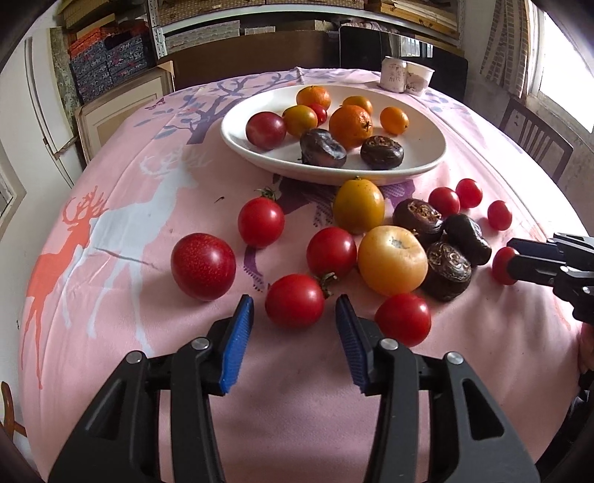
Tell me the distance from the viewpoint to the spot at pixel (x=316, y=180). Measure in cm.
17
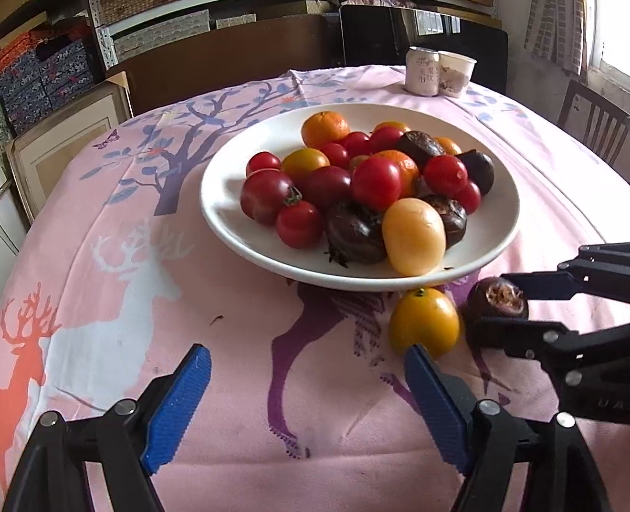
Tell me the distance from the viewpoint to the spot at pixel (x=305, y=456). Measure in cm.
11
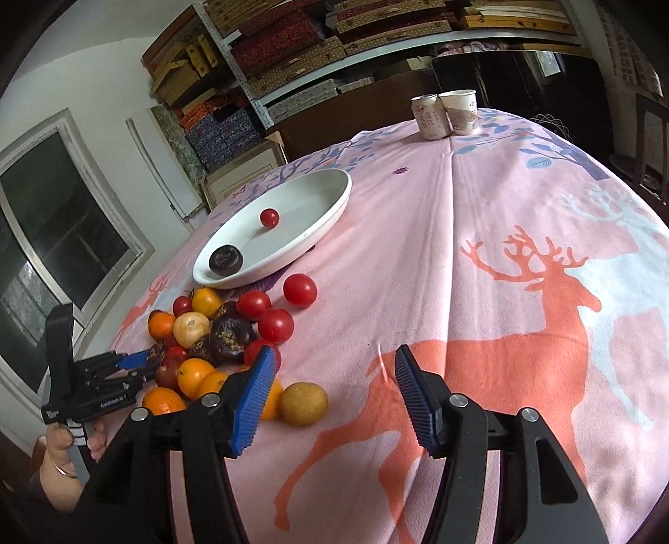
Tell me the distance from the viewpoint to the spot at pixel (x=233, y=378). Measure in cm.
9
